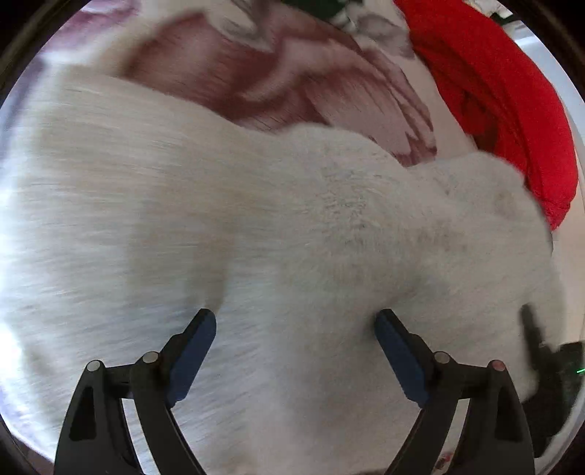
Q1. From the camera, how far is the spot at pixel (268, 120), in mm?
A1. 133 millimeters.

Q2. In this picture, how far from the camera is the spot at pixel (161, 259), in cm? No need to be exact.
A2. Roughly 11 centimeters.

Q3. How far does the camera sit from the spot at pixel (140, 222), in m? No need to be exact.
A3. Its depth is about 0.10 meters.

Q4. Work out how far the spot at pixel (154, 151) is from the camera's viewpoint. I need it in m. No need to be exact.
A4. That's 0.10 meters.

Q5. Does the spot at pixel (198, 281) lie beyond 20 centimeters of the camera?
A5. No.

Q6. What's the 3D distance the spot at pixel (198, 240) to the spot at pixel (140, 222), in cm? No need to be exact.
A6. Looks like 3 centimeters.

